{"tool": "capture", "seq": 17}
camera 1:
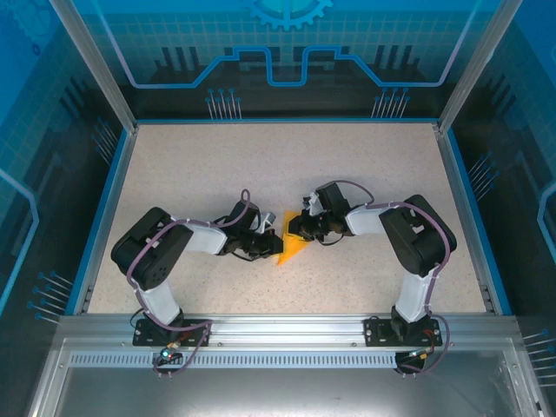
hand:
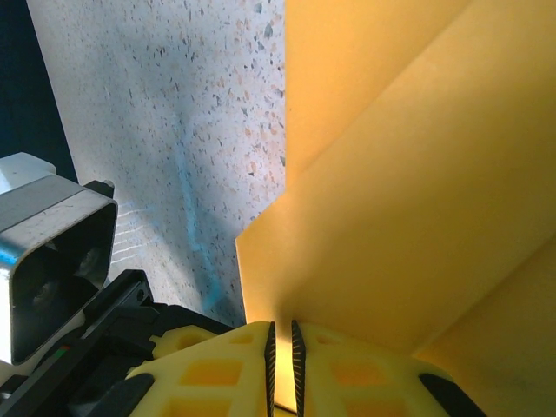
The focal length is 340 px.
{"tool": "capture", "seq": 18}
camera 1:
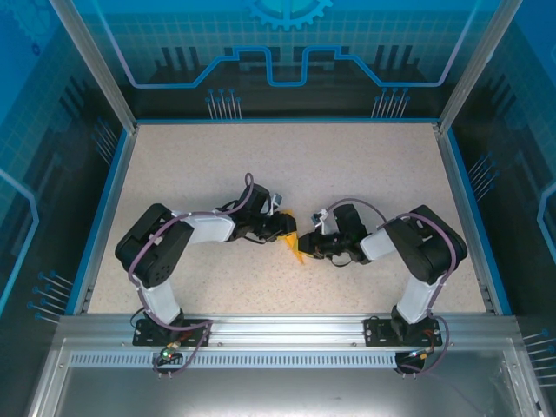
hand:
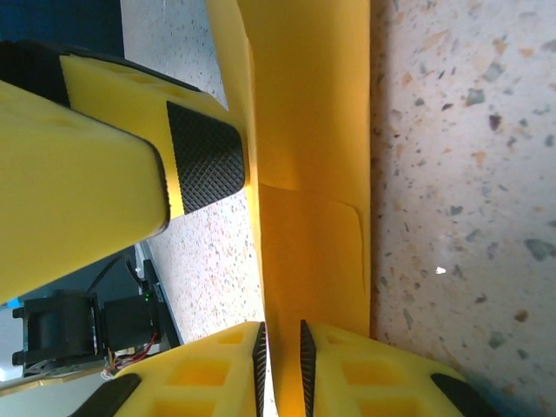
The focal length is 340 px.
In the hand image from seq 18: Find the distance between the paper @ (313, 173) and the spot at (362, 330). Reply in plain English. The actual distance between the paper @ (313, 173) and the spot at (362, 330) is close to 0.042 meters.
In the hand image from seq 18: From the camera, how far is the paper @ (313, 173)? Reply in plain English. The paper @ (313, 173) has a depth from the camera of 0.090 meters.
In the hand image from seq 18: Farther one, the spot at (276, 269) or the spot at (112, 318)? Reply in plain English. Out of the spot at (276, 269) and the spot at (112, 318), the one further from the camera is the spot at (112, 318).
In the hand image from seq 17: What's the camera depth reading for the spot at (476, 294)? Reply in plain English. Relative to the camera, the spot at (476, 294) sits at a depth of 0.066 meters.
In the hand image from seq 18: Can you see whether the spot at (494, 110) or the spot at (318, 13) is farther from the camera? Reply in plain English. Seen from the camera, of the spot at (494, 110) and the spot at (318, 13) the further one is the spot at (318, 13).
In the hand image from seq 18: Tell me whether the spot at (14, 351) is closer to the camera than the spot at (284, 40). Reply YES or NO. NO
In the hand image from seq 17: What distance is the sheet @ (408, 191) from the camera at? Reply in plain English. The sheet @ (408, 191) has a depth from the camera of 0.068 meters.
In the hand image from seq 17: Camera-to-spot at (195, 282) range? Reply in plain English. From where the picture was taken, the spot at (195, 282) is about 0.200 meters away.
